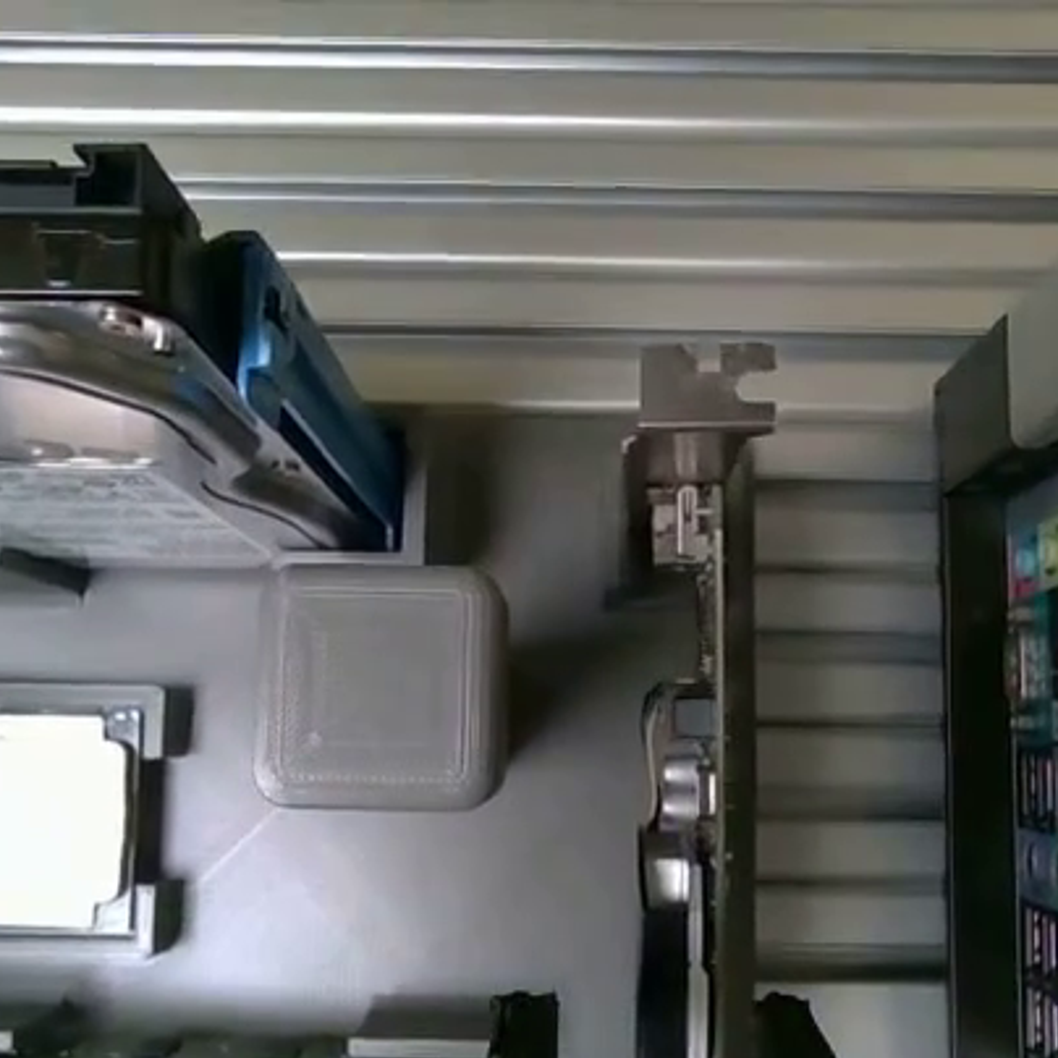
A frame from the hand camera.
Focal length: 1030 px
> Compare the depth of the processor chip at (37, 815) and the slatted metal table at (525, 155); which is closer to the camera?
The processor chip, it seems.
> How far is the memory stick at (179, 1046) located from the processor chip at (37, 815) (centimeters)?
Just about 6 centimeters.
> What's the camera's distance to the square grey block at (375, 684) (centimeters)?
It's 12 centimeters away.
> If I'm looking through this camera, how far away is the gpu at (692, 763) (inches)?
About 7 inches from the camera.
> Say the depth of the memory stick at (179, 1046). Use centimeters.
Somewhere near 24 centimeters.
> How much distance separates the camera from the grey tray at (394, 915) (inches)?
Estimated at 10 inches.
